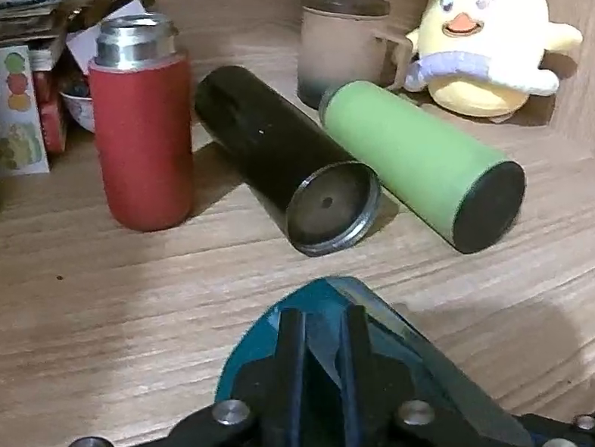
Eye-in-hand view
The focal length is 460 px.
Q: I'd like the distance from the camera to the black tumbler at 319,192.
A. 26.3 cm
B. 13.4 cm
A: A
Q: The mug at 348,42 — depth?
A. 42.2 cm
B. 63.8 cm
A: A
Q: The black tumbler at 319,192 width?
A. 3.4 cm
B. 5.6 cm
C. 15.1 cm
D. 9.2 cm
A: B
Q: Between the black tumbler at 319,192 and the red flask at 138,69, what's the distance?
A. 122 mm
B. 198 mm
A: A
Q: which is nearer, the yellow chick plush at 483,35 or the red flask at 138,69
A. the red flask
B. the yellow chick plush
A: A
